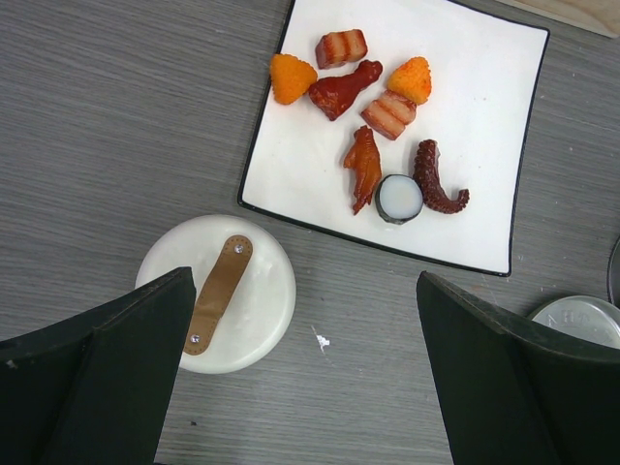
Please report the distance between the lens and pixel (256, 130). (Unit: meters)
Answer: 0.27
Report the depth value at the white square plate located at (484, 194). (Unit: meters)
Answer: 0.30
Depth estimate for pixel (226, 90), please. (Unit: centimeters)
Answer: 28
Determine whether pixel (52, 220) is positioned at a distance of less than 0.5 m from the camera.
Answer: yes
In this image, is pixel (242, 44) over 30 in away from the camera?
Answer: no
